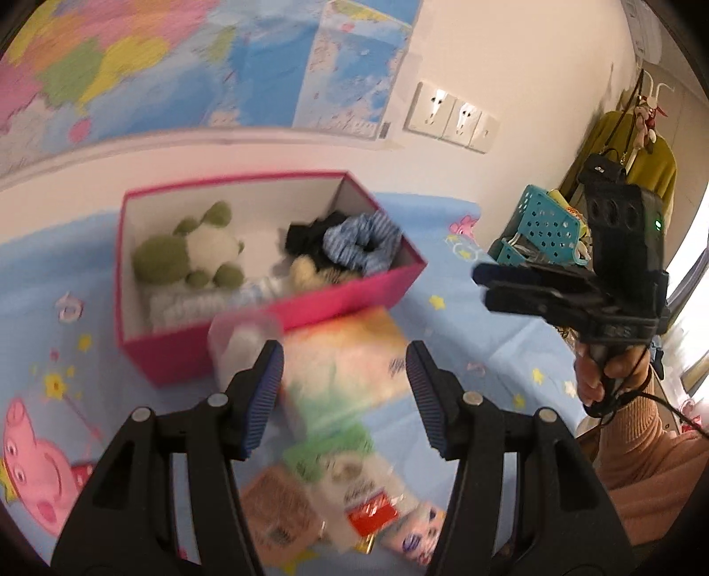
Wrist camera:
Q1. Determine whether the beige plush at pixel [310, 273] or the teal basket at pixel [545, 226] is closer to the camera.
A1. The beige plush.

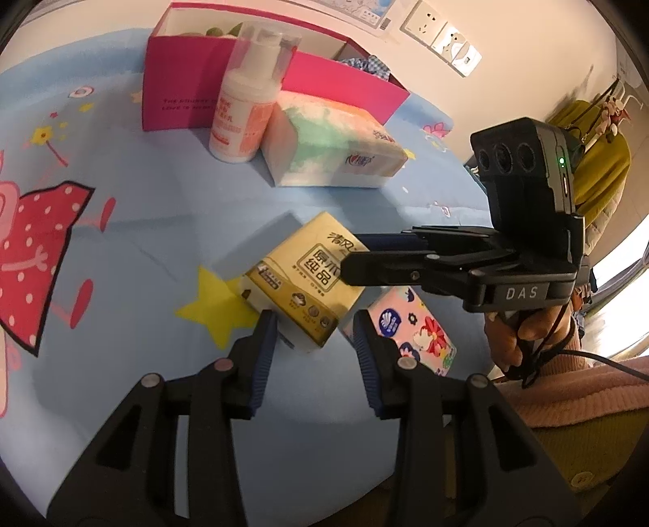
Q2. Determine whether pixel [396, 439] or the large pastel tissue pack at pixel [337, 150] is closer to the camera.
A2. Pixel [396, 439].

